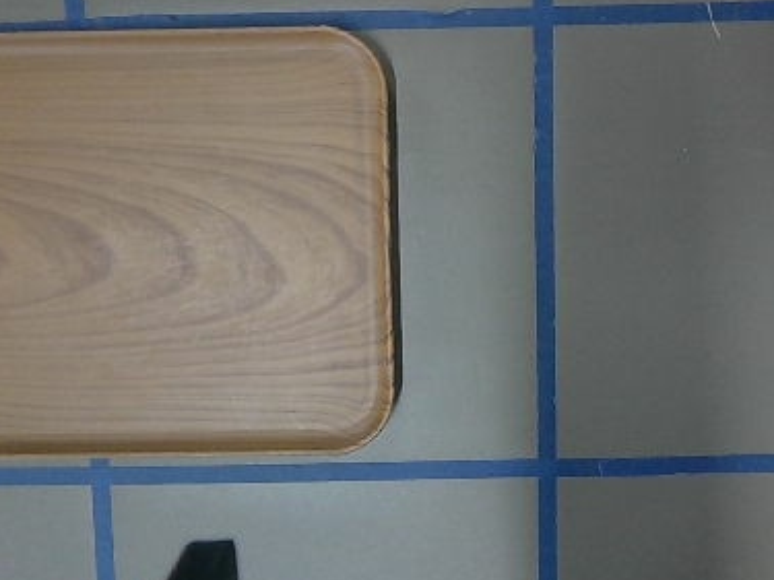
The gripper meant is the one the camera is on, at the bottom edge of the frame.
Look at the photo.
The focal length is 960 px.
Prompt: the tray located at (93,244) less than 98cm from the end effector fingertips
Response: Yes.

